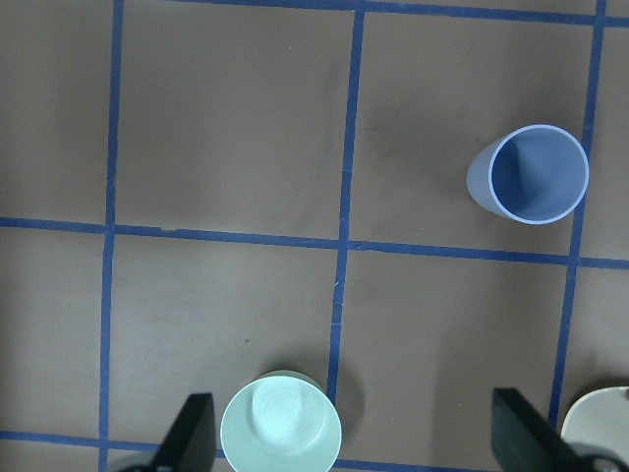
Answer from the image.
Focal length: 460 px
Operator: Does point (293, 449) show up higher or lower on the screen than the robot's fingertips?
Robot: Lower
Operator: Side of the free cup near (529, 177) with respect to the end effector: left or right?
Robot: right
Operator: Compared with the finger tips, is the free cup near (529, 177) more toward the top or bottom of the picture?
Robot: Top
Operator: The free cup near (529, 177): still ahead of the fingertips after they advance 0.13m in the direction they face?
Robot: Yep
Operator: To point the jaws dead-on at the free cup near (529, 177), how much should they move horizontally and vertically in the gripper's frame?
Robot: 0.193m to the right, 0.083m up
